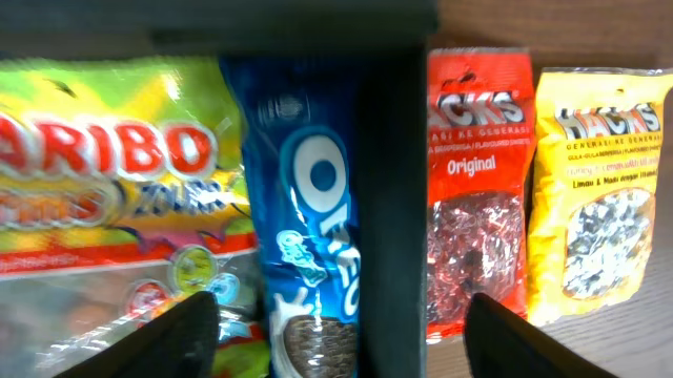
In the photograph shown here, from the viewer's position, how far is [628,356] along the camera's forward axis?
301mm

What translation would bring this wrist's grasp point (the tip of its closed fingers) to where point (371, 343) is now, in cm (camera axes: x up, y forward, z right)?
(-3.6, 5.7, 1.6)

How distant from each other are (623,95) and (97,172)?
29.3 centimetres

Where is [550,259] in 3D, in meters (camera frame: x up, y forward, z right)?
(-0.045, 0.218, 0.136)

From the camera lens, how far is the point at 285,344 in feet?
0.50

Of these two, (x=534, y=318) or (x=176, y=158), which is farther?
(x=534, y=318)

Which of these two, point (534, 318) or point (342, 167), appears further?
point (534, 318)

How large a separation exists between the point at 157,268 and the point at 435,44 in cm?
17.7

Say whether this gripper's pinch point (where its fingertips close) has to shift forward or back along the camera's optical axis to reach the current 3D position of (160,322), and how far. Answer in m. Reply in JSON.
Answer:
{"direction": "back", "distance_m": 0.023}

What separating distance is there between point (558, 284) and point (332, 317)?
0.17 metres

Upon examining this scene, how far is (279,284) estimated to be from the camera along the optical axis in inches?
5.67

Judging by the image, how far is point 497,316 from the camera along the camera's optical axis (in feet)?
0.25

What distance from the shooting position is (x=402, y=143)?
0.386ft

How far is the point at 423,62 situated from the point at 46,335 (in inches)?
6.82

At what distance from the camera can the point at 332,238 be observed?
0.456 feet

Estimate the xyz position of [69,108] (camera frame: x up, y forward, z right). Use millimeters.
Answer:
(30, 126, -100)

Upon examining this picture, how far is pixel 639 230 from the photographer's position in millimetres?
234

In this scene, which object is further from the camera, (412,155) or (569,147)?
(569,147)

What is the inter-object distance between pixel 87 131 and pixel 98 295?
0.212 feet

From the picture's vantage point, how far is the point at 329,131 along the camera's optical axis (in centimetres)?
12.9

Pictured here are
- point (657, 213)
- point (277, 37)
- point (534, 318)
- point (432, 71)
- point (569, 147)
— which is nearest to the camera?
point (277, 37)

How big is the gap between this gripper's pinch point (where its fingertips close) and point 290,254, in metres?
0.05

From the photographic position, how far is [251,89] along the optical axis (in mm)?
122

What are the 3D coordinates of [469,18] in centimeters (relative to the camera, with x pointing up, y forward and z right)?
(9.7, 19.1, 7.4)

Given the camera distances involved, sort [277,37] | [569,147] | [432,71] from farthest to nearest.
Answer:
[569,147]
[432,71]
[277,37]

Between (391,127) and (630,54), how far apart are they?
0.738ft

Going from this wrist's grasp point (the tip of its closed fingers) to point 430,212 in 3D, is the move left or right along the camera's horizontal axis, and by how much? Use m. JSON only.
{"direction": "right", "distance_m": 0.046}
